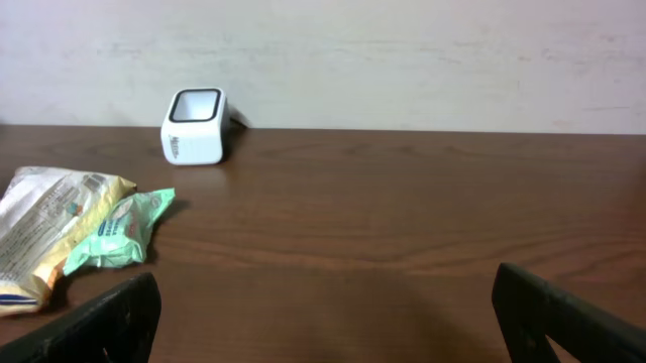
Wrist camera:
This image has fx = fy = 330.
[INFO] the green packet approach-axis distance ahead of gripper: 7.0 in.
[INFO] claw tip to the white barcode scanner distance: 17.0 in.
[INFO] distance, fingertips to the yellow snack bag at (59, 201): 14.1 in.
[INFO] the green packet offset left or right of the gripper: 7.7 in left.
